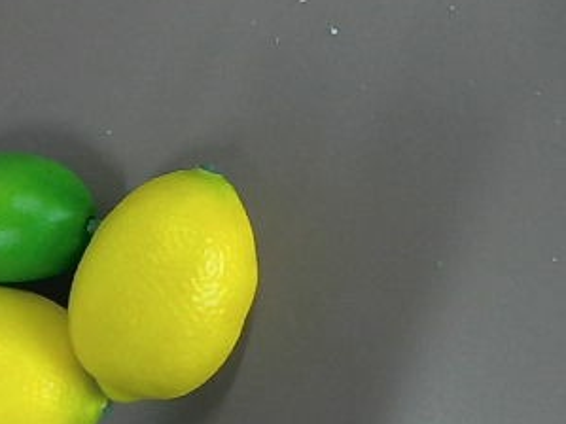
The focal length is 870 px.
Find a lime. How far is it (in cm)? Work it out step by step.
Location: (4, 214)
Endpoints: (5, 152), (5, 282)
Size in pixels = 282 - 152 = 130 px
Actual size ≈ 5.1 cm
Depth = focal length * actual size / size in pixels = 870 * 5.1 / 130 = 34.1 cm
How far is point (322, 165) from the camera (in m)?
0.372
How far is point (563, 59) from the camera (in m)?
0.365
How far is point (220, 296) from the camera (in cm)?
32.1
